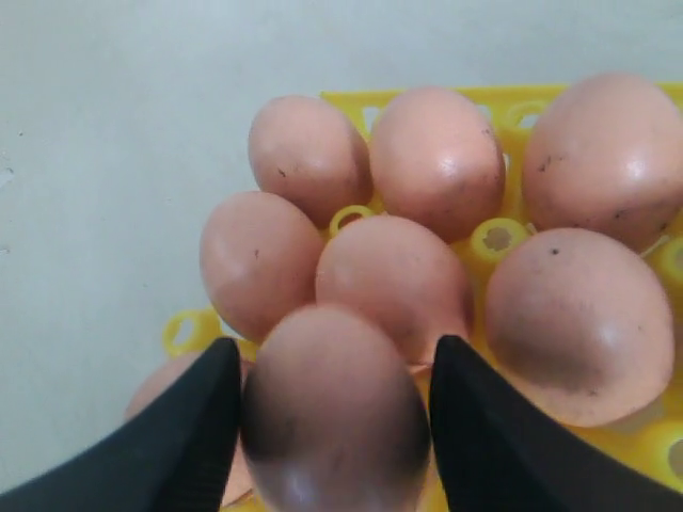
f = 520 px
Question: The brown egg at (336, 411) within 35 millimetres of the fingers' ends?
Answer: yes

